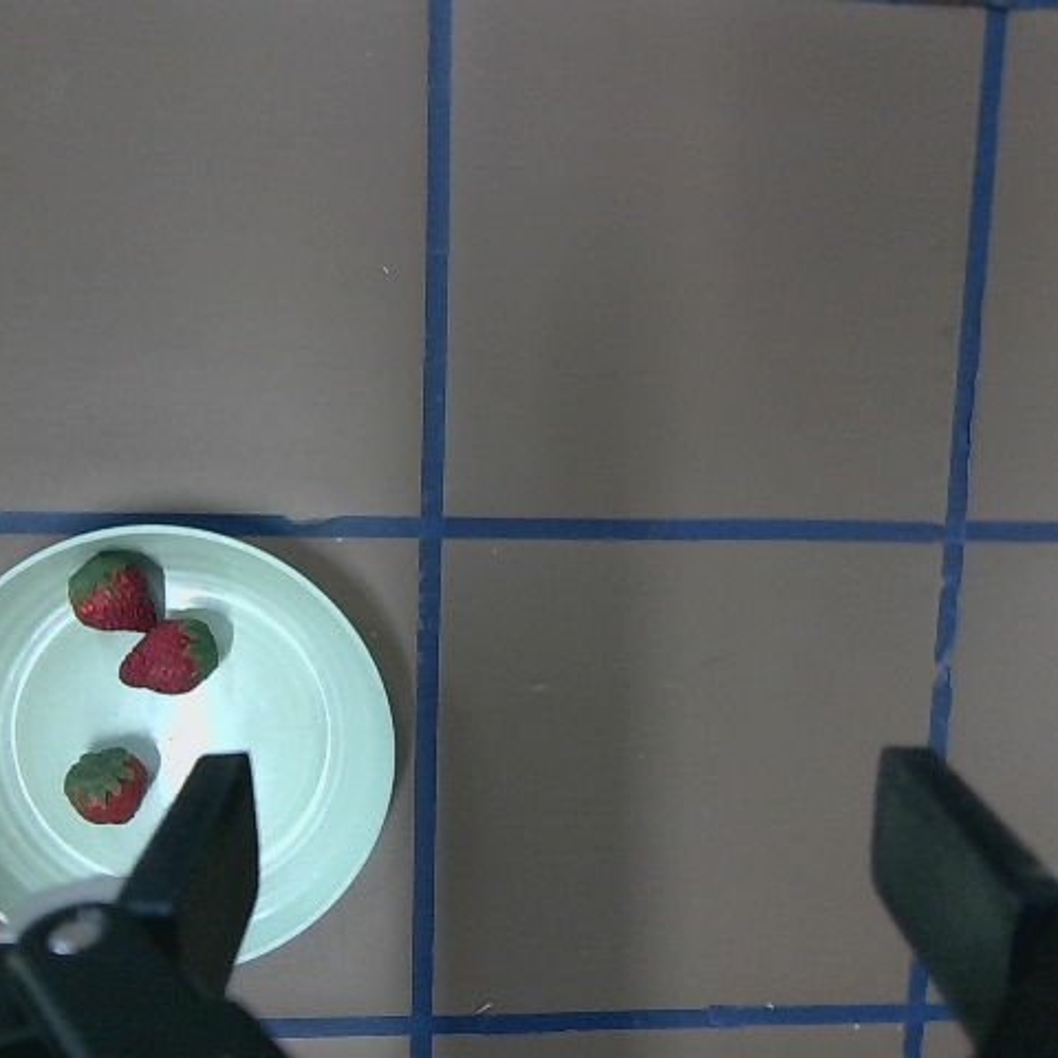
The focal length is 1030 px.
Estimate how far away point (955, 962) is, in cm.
11.9
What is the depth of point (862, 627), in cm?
47.4
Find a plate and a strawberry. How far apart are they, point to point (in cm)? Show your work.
Plate: pixel (23, 695), depth ≈ 44.8 cm
Strawberry: pixel (175, 655), depth ≈ 42.6 cm
Gap across the image ≈ 7.6 cm
Depth gap = 44.8 - 42.6 = 2.2 cm
Distance = √(gap across the image² + depth gap²) = √(7.6² + 2.2²) = 7.9 cm
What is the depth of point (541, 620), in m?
0.465
